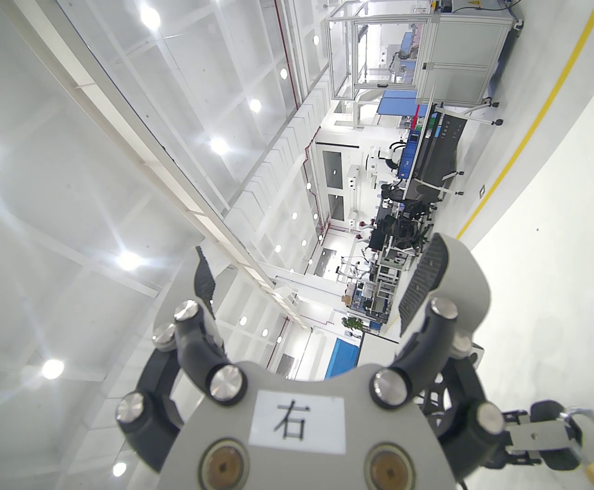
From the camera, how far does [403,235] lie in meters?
4.58

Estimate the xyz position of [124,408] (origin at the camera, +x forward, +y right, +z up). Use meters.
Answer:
(0.066, -0.057, -0.057)

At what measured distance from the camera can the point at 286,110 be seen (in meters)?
5.54

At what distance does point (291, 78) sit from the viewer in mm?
5285

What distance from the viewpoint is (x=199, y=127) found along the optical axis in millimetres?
3647

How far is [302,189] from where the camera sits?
22.536ft

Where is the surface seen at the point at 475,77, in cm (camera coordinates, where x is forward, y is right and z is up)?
(236.0, 197.3, 175.6)

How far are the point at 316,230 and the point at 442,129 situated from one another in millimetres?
5715

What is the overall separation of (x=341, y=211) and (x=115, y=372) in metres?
7.11

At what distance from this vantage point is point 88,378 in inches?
113.13

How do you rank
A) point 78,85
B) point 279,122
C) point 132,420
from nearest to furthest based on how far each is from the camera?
point 132,420 < point 78,85 < point 279,122

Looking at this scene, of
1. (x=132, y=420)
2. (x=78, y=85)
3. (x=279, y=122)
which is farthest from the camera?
(x=279, y=122)

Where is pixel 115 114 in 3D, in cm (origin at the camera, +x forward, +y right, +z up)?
(213.2, -189.4, 122.2)

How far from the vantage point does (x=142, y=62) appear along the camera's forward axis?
266.3 cm

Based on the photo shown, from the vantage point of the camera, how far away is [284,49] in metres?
4.86

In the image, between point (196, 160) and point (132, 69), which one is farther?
point (196, 160)

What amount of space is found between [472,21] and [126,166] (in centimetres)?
435.1

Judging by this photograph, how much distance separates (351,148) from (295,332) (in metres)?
6.12

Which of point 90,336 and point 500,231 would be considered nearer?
point 500,231

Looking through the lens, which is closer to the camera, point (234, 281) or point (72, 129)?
point (72, 129)

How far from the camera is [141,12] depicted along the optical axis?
239.6cm

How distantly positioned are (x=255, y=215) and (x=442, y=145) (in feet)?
11.44

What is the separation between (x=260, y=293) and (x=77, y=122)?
208.40 inches
